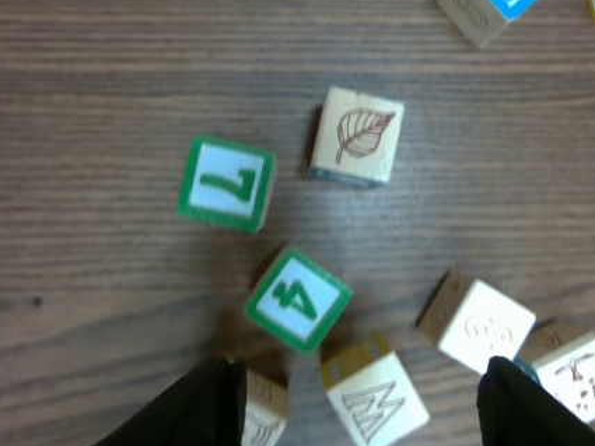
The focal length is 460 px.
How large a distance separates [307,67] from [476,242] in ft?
0.35

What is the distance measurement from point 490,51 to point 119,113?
162mm

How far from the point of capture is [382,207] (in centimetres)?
19.6

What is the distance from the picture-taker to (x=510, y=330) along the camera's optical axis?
167 millimetres

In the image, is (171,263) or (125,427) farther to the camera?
(171,263)

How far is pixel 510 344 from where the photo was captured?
0.17 metres

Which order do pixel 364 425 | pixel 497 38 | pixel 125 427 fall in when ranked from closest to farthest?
pixel 125 427 < pixel 364 425 < pixel 497 38

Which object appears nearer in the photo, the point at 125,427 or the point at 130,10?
the point at 125,427

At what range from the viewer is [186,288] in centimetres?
19.7

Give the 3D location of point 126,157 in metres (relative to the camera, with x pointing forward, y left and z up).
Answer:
(0.196, 0.070, 0.027)

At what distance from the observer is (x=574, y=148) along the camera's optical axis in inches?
7.70

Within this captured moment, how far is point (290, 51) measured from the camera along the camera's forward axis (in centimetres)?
19.5

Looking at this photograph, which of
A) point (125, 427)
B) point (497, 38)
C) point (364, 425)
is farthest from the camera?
point (497, 38)

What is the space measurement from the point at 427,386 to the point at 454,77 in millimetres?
139

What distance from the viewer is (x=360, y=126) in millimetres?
164

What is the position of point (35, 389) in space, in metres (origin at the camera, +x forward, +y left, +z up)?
(0.198, 0.107, -0.068)

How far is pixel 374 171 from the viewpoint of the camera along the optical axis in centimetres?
16.5

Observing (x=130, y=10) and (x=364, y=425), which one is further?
(x=130, y=10)

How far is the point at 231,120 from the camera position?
0.20 meters

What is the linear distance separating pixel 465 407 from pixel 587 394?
52 millimetres

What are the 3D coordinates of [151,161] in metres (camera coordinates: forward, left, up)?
(0.196, 0.060, 0.026)

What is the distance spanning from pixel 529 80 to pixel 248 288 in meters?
0.16

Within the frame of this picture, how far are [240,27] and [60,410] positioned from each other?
17.6cm
